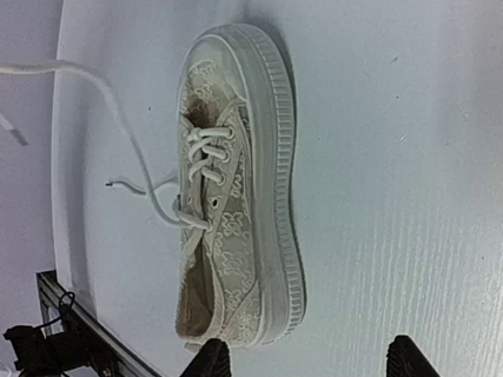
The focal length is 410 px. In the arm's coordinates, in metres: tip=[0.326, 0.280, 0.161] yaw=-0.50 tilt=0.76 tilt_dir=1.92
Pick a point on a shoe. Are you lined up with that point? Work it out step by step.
Shoe: at (243, 292)
Going straight down, the gripper lands at: (318, 352)
Offset right in the picture: about -0.131 m
Offset up in the picture: about -0.041 m (measured parallel to the ground, though from here the point appears above the landing spot)
Picture right, in the arm's axes = (cos(yaw), sin(yaw)) = (cos(-0.50), sin(-0.50)) = (0.878, -0.479)
Picture up, in the arm's axes = (-sin(yaw), cos(yaw)) = (0.479, 0.878)
Move = offset right * picture right + offset up * picture up = -0.131 * (0.878, -0.479) + (-0.041) * (0.479, 0.878) = (-0.135, 0.027) m
Goal = tip + move = (0.326, 0.280) + (-0.135, 0.027) = (0.191, 0.307) m
Distance to move = sqrt((-0.135)^2 + 0.027^2) = 0.138 m
Lined up (within 0.02 m)? 0.138 >= 0.02, so no
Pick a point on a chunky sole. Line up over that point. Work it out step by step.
Chunky sole: at (259, 59)
Going straight down, the gripper lands at: (318, 352)
Offset right in the picture: about -0.137 m
Offset up in the picture: about 0.117 m
Picture right, in the arm's axes = (cos(yaw), sin(yaw)) = (cos(-0.50), sin(-0.50)) = (0.878, -0.479)
Picture up, in the arm's axes = (-sin(yaw), cos(yaw)) = (0.479, 0.878)
Move = offset right * picture right + offset up * picture up = -0.137 * (0.878, -0.479) + 0.117 * (0.479, 0.878) = (-0.064, 0.168) m
Goal = tip + move = (0.326, 0.280) + (-0.064, 0.168) = (0.262, 0.448) m
Distance to move = sqrt((-0.064)^2 + 0.168^2) = 0.180 m
Lined up before the move (within 0.02 m)? 0.180 >= 0.02, so no
